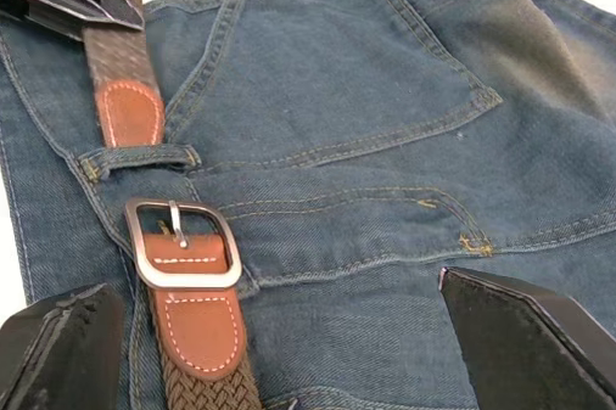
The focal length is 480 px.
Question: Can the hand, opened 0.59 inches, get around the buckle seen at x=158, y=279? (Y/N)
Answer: N

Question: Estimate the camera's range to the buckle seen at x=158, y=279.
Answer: approx. 5.6 inches

